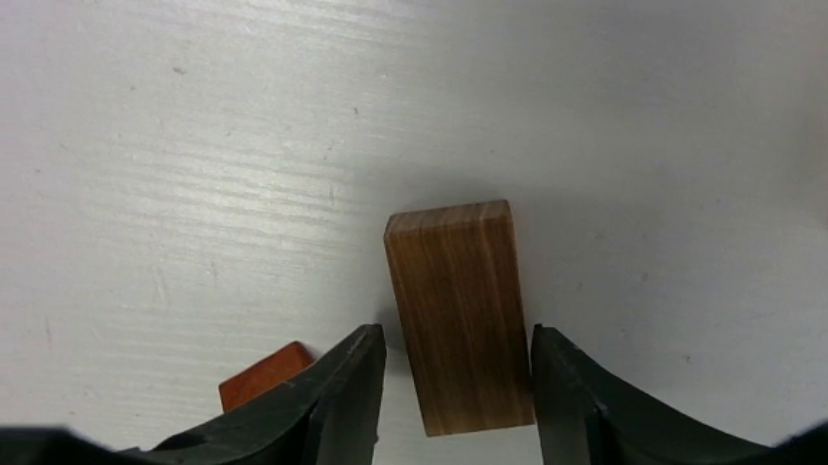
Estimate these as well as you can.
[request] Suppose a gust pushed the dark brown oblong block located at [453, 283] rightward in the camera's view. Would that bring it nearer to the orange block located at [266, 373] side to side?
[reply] No
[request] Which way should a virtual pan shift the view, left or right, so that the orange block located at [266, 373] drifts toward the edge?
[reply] Right
